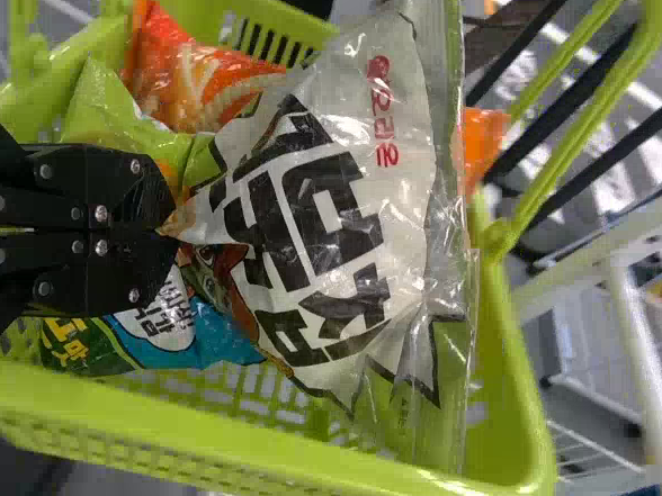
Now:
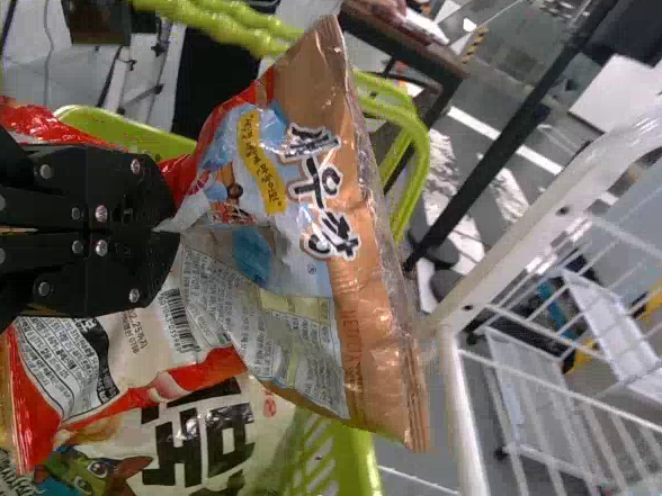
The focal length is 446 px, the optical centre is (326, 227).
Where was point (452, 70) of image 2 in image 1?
out of view
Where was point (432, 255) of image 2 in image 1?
[501, 182]
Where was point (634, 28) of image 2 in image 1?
out of view
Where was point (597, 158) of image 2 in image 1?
out of view
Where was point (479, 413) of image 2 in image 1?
[528, 343]
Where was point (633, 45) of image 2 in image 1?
out of view
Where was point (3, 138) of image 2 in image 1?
on the gripper
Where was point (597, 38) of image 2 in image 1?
out of view
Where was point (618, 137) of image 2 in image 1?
out of view
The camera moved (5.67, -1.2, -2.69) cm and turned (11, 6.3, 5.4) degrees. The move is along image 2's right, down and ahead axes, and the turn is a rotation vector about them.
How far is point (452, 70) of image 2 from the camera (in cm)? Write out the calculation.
Match in image 1: out of view, so can't triangulate
Depth by eye ≈ 105.0 cm
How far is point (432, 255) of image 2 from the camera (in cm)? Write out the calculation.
Match in image 1: (501, 182)
Lens distortion: small
Corrected for the turn = (501, 182) rotated by (-11, -6.3, -5.4) degrees = (445, 255)
Shift in x = 445 − 432 = 13 px
Pixels from centre = 445 − 326 = 119 px
Depth = (focal length × move right − pixels from centre × move ahead) / shift = (446 × 5.67 − 119 × (-2.69)) / 13 = (2528.82 − (-320.11)) / 13 = 2848.93 / 13 = 219.1 cm
